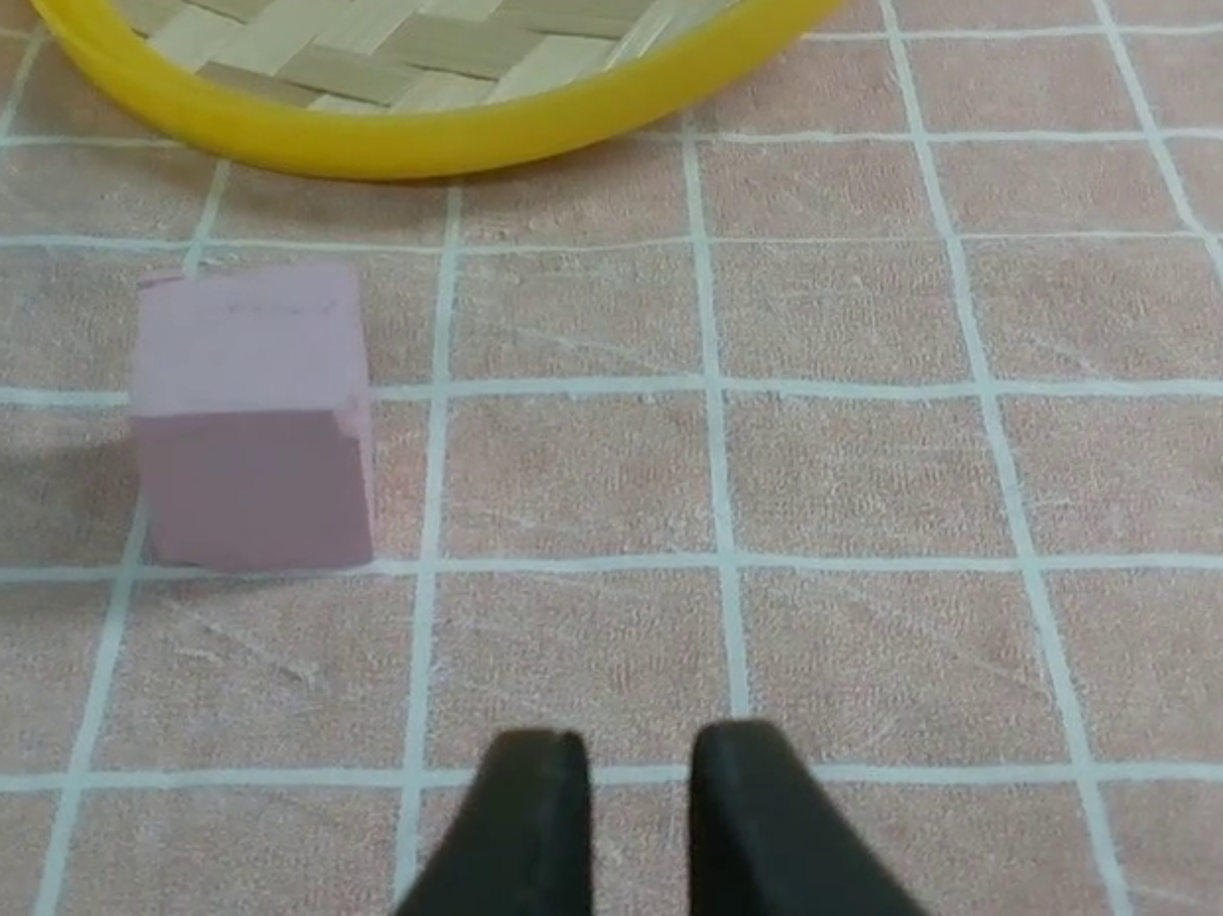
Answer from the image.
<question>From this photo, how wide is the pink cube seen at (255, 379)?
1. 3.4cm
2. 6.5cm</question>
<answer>1. 3.4cm</answer>
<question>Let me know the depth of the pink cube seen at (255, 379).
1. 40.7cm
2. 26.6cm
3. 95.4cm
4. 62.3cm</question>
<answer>2. 26.6cm</answer>
